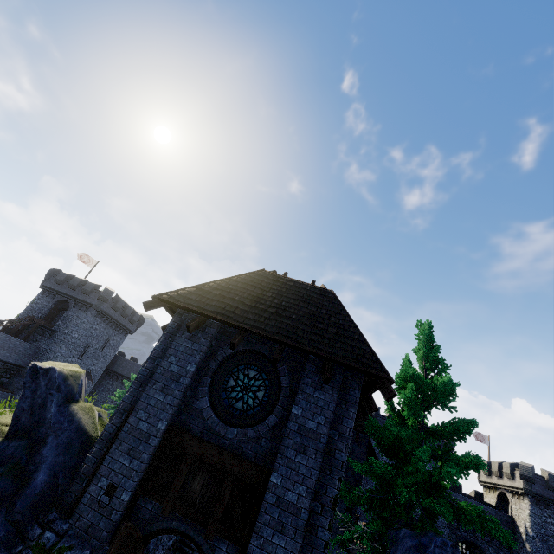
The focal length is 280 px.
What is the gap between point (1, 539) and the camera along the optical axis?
18.0 ft

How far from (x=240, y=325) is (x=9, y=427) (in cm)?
655

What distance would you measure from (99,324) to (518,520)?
61.9m

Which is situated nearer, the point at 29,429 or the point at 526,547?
the point at 29,429

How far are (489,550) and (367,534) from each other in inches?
1825

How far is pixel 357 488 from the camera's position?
26.8 ft

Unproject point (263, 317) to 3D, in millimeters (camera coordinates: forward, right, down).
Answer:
(8500, -412, 1235)

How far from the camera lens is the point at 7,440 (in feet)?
22.6

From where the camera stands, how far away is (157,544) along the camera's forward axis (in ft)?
25.1

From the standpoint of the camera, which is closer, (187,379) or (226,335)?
(187,379)

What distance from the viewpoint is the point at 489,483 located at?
136 ft

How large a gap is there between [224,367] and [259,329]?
4.91 feet

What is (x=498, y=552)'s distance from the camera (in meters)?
34.8

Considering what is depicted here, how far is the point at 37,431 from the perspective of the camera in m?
6.98

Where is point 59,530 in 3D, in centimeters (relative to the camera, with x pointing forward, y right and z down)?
(591, -464, 540)

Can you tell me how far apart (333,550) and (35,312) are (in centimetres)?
4540

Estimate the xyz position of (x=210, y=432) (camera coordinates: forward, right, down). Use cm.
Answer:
(707, -169, 397)

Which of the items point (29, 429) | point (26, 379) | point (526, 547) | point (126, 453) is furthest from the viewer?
point (526, 547)

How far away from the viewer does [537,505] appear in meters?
34.5

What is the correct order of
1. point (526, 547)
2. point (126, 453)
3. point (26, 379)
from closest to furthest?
point (126, 453), point (26, 379), point (526, 547)

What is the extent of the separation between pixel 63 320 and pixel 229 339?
41.1m

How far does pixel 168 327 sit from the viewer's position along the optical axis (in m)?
8.51

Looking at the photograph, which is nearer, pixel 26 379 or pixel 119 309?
pixel 26 379
